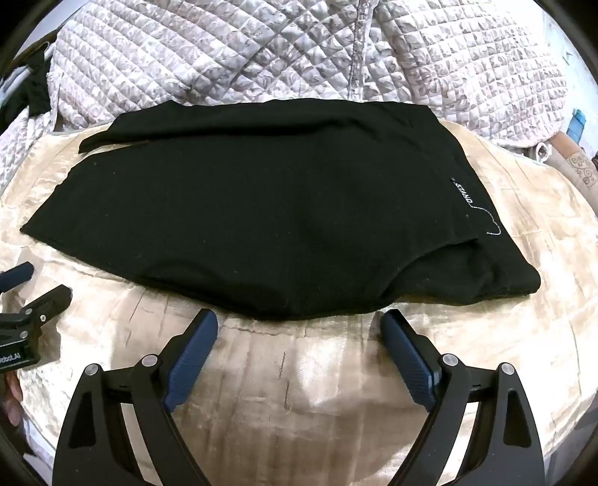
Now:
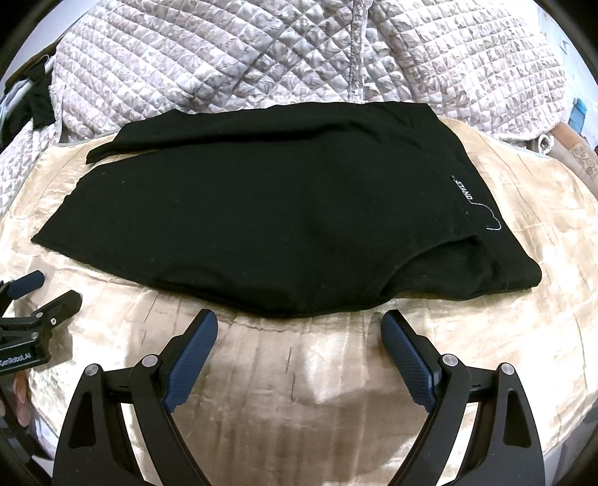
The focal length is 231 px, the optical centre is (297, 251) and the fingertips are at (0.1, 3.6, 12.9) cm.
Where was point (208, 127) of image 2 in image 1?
[204, 120]
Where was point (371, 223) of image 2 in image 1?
[370, 223]
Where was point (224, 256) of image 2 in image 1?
[215, 253]
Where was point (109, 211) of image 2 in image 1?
[98, 202]
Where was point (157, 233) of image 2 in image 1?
[145, 227]
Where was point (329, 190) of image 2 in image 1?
[326, 187]
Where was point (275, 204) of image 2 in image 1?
[269, 200]
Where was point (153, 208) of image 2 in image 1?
[143, 200]
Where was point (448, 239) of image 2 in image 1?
[449, 242]
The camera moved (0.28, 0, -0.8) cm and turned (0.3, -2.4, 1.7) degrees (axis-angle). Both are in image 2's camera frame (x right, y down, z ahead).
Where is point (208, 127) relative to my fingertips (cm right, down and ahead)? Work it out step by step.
Match in image 1: (204, 120)
Lens distortion: too large to triangulate
Depth ≈ 23.9 cm
Right of the camera ≈ -10.9 cm
Down from the camera ≈ -15.2 cm
Offset = (right, down, depth) - fingertips = (-10.9, -15.2, 23.9) - (0.1, 3.6, 12.9) = (-11.0, -18.8, 11.0) cm
Between the fingers? no
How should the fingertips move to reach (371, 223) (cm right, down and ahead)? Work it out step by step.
Match in image 1: (370, 223)
Lens distortion: small
Corrected for the turn = (370, 223) rotated by (-0.3, 2.4, -1.7) degrees = (380, 222)
Disparity in x = 380 - 371 = 9 px, too small to triangulate
Depth ≈ 14.1 cm
Right of the camera ≈ 4.7 cm
Down from the camera ≈ -1.8 cm
Offset = (right, down, depth) - fingertips = (4.7, -1.8, 14.1) - (0.1, 3.6, 12.9) = (4.6, -5.4, 1.2) cm
Between the fingers? no
